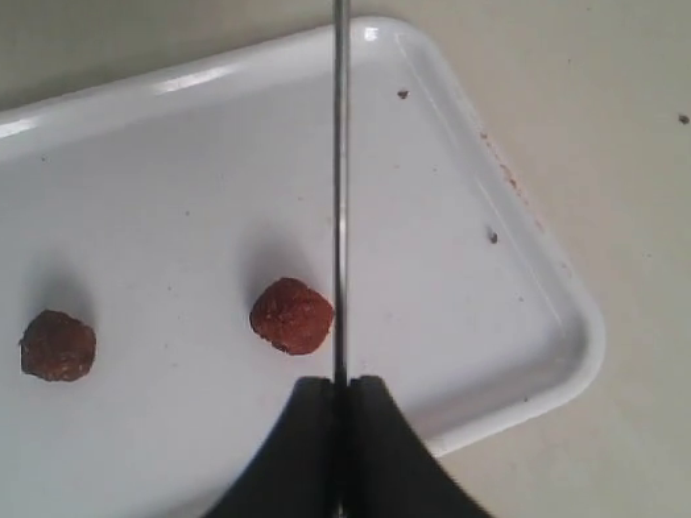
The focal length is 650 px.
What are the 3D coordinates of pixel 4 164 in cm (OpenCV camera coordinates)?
(-14.2, -4.0, 27.0)

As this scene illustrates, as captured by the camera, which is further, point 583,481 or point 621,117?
point 621,117

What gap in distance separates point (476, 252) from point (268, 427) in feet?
0.35

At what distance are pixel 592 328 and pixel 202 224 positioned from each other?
15.5 cm

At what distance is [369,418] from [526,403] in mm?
145

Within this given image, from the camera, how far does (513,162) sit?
11.16 inches

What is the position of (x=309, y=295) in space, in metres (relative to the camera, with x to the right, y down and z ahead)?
(-0.013, 0.013, 0.228)

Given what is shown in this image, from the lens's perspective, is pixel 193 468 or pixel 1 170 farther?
pixel 1 170

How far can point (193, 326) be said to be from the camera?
0.798 feet

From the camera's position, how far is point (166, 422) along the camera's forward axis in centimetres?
22.9

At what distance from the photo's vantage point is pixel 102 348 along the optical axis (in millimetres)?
238

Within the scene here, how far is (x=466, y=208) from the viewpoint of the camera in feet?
0.89

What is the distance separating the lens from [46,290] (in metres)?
0.25

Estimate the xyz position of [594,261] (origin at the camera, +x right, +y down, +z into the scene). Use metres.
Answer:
(0.100, 0.001, 0.264)

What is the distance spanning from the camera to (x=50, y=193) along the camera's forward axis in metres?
0.27

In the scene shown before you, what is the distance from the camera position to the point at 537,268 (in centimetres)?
25.7

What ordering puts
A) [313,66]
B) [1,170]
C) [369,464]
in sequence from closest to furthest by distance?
[369,464], [1,170], [313,66]

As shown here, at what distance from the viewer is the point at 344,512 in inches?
4.22

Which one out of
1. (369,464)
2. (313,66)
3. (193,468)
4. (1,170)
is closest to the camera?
(369,464)

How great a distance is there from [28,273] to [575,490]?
214 mm

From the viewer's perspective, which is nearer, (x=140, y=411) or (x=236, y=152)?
(x=140, y=411)

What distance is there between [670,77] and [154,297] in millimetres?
255

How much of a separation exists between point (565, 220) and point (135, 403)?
0.18 m
